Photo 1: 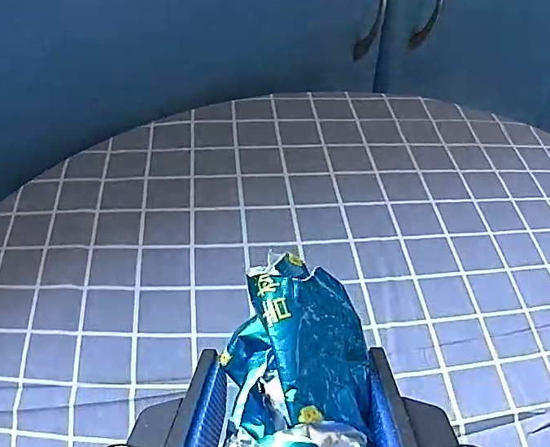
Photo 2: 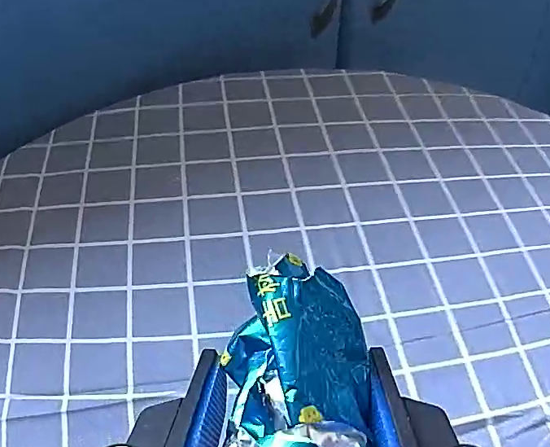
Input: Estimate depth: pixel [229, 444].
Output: 8.8 cm.
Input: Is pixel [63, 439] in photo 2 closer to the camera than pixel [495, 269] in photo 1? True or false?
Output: True.
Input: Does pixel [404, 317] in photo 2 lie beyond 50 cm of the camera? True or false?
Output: False.
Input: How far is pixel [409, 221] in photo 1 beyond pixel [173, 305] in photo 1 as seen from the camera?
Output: 3.8 cm.
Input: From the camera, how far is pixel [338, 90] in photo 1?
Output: 40.3 cm.
